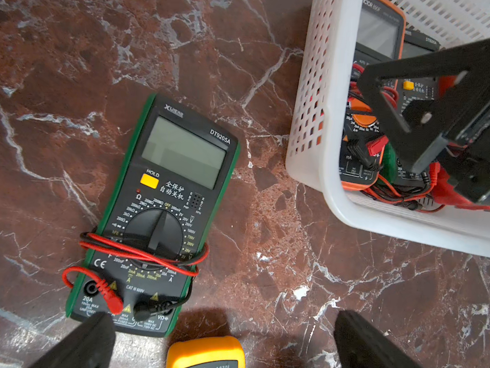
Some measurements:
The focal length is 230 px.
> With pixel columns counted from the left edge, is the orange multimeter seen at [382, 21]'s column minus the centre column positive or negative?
Positive
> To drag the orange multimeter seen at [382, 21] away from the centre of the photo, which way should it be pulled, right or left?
Right
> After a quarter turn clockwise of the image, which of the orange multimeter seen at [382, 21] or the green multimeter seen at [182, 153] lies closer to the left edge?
The green multimeter
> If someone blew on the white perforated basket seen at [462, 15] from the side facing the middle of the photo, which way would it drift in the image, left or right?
Right
